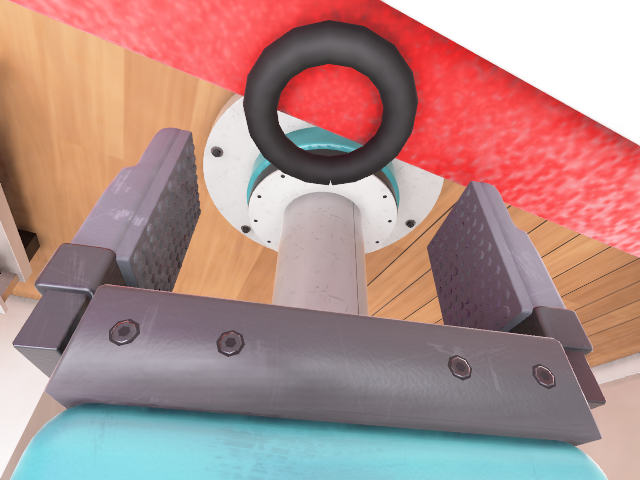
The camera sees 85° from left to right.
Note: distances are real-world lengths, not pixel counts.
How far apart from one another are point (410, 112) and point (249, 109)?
0.055m

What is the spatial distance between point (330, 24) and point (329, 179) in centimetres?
5.5

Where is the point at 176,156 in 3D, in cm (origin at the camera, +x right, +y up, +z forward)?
(-4.2, 2.4, 10.1)

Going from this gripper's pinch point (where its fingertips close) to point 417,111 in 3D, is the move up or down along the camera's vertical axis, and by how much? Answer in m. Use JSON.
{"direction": "up", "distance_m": 0.032}

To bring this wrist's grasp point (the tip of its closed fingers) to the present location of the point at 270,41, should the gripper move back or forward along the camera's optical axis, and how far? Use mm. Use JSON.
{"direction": "back", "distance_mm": 19}

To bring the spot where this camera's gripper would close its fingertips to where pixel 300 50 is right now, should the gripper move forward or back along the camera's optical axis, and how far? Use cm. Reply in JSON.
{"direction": "back", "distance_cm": 2.8}

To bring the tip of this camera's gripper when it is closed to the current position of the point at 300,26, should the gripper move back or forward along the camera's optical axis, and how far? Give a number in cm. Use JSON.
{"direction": "back", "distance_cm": 2.8}

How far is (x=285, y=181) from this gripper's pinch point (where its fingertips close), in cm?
54.2

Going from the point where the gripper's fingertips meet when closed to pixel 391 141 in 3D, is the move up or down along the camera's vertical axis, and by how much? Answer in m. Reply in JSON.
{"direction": "up", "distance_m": 0.020}

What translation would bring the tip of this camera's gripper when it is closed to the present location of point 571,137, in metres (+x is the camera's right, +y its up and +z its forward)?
(0.096, 0.024, 0.006)

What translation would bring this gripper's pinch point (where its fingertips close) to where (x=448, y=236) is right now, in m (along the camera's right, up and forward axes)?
(0.046, -0.015, 0.002)

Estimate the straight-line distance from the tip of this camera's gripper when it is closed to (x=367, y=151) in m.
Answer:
0.024

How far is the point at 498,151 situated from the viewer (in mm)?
142

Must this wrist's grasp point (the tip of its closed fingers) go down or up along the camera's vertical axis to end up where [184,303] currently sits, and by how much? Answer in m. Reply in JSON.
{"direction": "down", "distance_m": 0.028}

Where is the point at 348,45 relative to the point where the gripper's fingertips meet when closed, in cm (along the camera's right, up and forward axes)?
(0.6, 4.1, -2.9)

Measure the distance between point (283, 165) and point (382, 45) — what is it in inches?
2.14

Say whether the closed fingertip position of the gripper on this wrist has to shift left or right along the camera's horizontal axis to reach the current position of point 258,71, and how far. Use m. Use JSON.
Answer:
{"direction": "left", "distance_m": 0.022}

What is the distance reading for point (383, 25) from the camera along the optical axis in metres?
0.107

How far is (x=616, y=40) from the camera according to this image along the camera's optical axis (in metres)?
0.095

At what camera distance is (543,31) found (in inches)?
3.70
